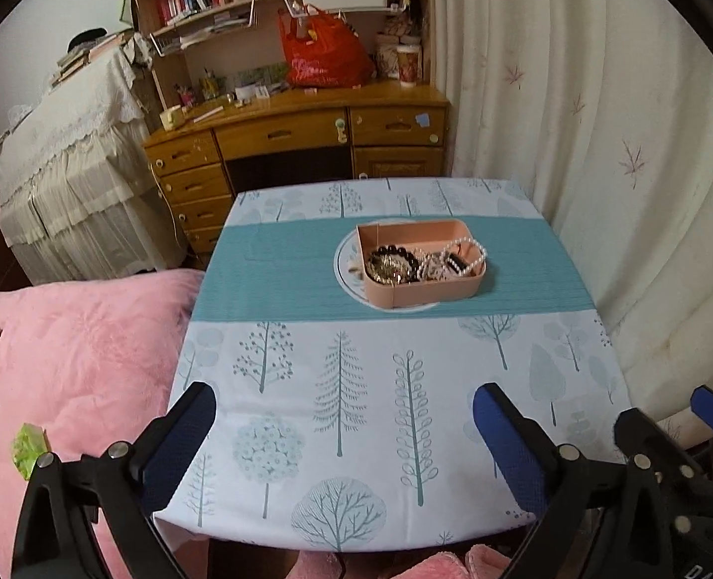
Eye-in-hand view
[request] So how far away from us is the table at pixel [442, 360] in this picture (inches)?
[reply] 14.7
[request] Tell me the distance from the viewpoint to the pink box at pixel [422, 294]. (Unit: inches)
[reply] 16.3
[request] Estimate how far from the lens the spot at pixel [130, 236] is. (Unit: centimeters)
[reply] 114.3
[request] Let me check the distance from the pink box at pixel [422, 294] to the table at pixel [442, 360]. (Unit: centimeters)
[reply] 9.3
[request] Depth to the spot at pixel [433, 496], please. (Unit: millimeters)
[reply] 267
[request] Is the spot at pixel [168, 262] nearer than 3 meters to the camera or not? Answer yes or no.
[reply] yes
